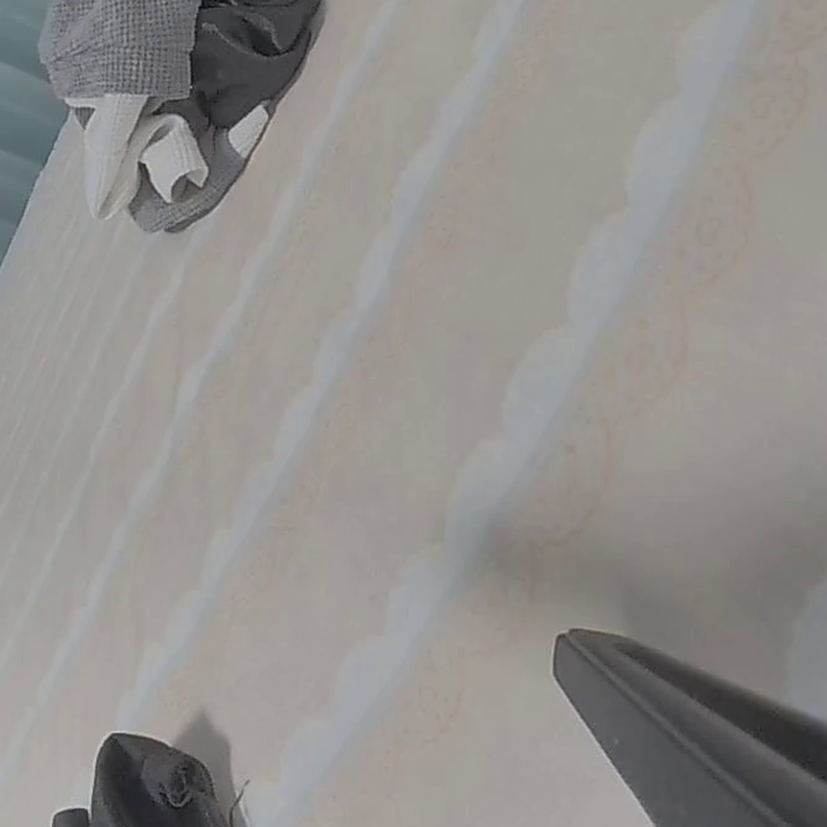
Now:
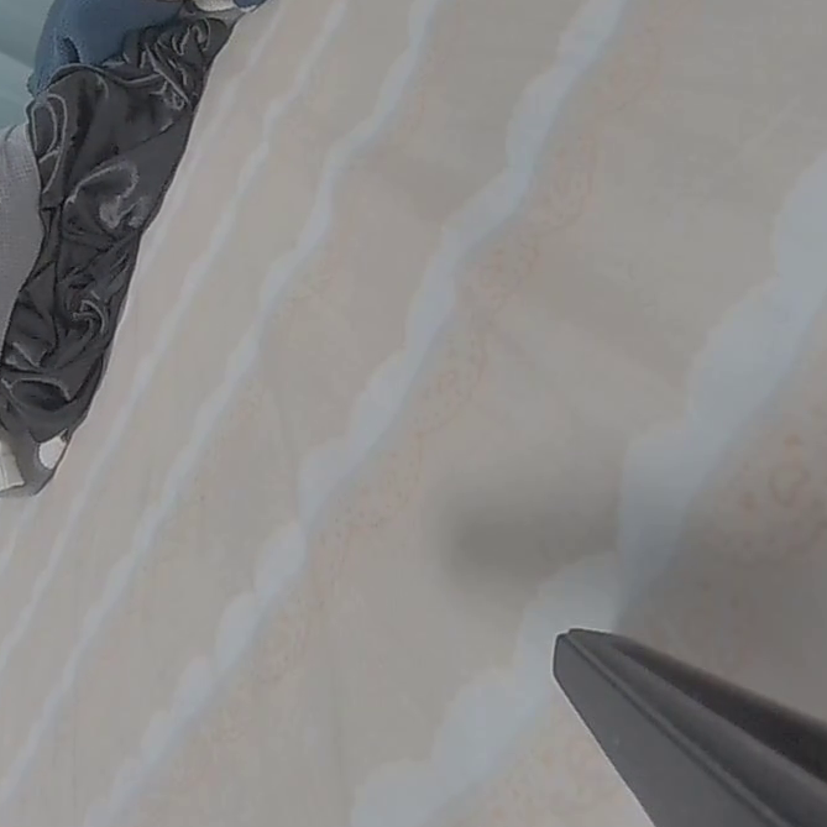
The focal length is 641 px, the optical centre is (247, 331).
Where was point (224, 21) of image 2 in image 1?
out of view
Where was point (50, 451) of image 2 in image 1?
[244, 133]
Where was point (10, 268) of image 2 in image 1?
out of view
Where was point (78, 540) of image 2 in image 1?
[338, 153]
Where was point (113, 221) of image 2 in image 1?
out of view
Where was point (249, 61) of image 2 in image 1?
out of view
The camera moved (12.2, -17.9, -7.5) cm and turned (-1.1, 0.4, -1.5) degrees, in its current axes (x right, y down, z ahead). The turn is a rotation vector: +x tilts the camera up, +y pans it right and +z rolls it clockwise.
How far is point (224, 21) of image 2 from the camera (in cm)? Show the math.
In image 1: out of view, so can't triangulate
Depth ≈ 39.9 cm
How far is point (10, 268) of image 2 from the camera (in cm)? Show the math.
In image 1: out of view, so can't triangulate
Depth ≈ 36.9 cm
